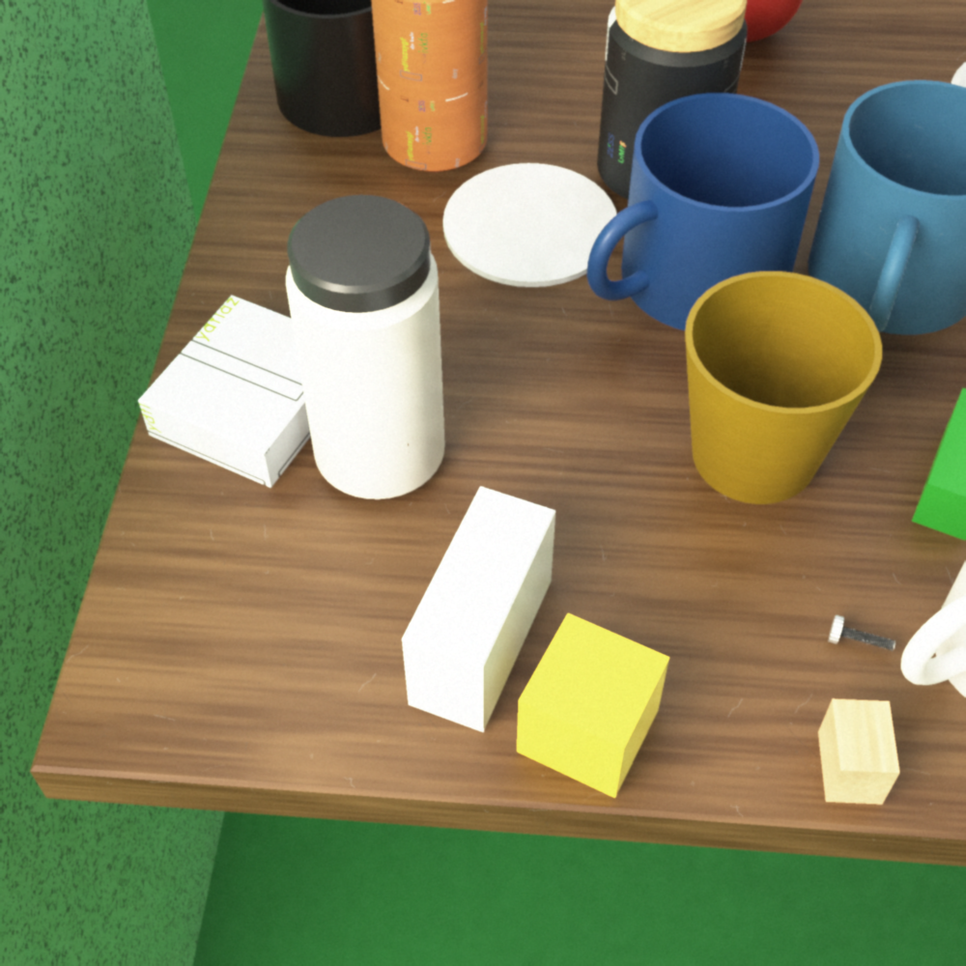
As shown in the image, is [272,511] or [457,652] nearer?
[457,652]

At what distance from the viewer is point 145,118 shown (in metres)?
0.974

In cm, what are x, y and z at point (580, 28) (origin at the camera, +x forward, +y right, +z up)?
(86.0, 6.2, 29.1)

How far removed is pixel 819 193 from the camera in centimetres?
76.3

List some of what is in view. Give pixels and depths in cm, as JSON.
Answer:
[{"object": "cup", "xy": [775, 365], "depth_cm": 64.2}, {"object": "jar", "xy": [368, 343], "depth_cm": 54.3}]

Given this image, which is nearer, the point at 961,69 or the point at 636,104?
the point at 636,104

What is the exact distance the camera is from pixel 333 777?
1.798 feet

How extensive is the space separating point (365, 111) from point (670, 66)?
7.71 inches

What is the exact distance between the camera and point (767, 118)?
2.245 feet

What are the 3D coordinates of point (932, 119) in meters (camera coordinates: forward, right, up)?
(0.693, 0.232, 0.187)

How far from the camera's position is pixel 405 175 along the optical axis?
30.48 inches

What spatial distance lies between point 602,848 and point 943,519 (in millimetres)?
805

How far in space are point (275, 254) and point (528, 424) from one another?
7.16 inches

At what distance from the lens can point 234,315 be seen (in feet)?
2.194

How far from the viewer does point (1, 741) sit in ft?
2.563

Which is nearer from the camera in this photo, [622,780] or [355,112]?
[622,780]

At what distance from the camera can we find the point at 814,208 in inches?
29.77

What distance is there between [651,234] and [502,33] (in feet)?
0.857
